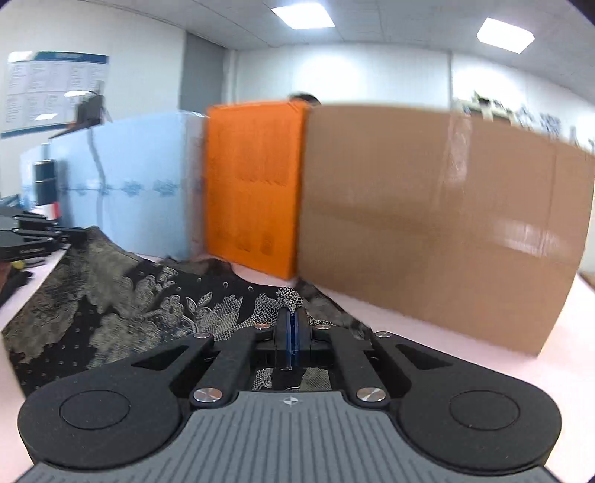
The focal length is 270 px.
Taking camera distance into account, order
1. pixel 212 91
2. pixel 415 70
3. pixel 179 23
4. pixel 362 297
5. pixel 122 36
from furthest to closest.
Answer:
pixel 212 91 > pixel 415 70 > pixel 179 23 > pixel 122 36 > pixel 362 297

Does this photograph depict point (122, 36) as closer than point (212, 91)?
Yes

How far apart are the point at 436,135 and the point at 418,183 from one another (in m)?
0.067

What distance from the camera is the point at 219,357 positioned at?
7.2cm

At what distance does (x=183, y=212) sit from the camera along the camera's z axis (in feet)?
1.522

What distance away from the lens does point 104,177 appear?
18.78 inches

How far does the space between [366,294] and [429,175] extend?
0.644 feet

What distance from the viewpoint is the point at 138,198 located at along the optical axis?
475mm

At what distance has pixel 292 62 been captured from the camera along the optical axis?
11.648 feet

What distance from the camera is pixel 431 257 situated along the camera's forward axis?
0.327m

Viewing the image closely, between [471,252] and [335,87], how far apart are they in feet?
12.848

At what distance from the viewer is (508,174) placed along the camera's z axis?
0.241 metres

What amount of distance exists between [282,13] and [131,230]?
333.3cm

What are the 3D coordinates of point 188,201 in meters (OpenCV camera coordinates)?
(-0.176, -0.079, 0.466)

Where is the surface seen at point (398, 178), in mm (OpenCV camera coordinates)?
(143, -87, 328)

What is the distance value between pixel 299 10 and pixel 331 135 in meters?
3.195

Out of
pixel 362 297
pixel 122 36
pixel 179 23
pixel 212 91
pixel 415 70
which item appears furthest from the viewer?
pixel 212 91

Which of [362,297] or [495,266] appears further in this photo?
[362,297]

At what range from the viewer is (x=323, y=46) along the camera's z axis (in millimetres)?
3309

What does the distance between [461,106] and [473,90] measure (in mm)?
493

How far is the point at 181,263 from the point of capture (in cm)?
47.6

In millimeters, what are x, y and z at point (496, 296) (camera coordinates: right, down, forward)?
(273, 67, 282)

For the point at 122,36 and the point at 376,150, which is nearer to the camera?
the point at 376,150
